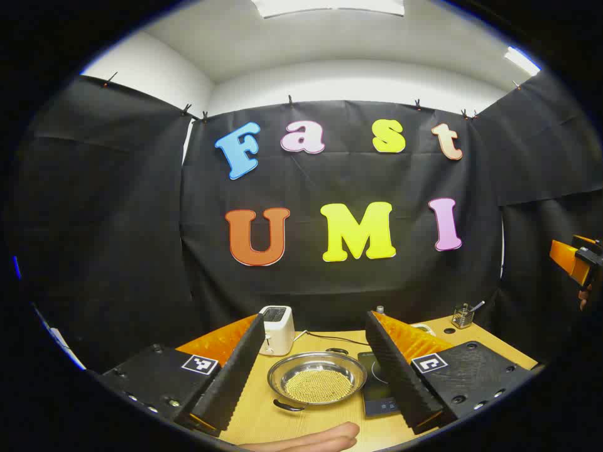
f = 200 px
closest to lens, the pot near 317,376 or the point at 200,231 = pot near 317,376
measured depth of the point at 288,287 (cm) = 88.0
measured depth of the point at 291,261 (cm) = 89.3
the point at 215,324 camera range (cm) = 86.7
point-to-point distance the pot near 317,376–the point at 200,231 (cm) = 87.4
the point at 328,193 depth estimate (cm) = 92.2
